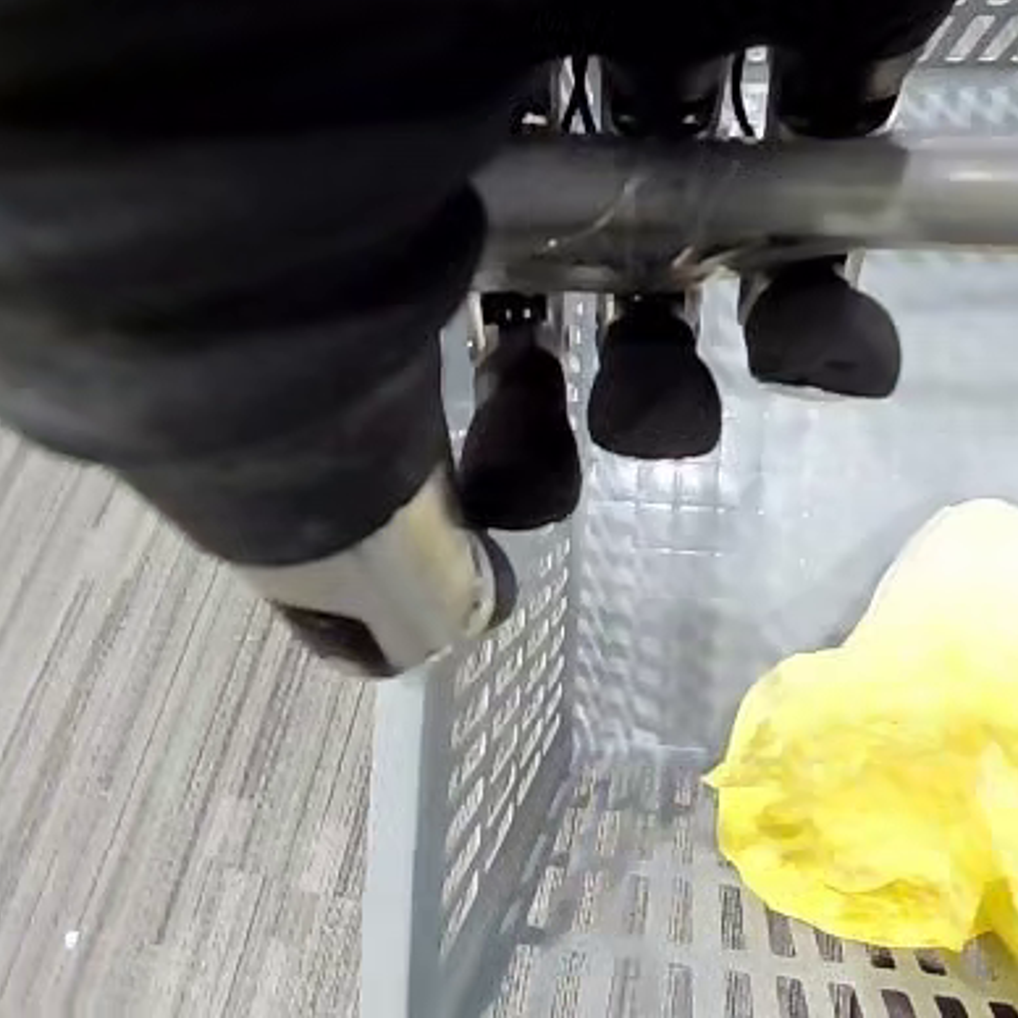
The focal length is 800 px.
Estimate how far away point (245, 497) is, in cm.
6.3
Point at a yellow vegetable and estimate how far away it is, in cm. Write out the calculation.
Location: (924, 801)
Opposite edges: (893, 945), (913, 537)
Size in pixels = sqrt((913 - 893)^2 + (945 - 537)^2) = 408 px
Physical size: about 14.0 cm
Depth = focal length * physical size / size in pixels = 800 * 14.0 / 408 = 27.5 cm
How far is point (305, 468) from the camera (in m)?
0.063
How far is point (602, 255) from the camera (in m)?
0.113
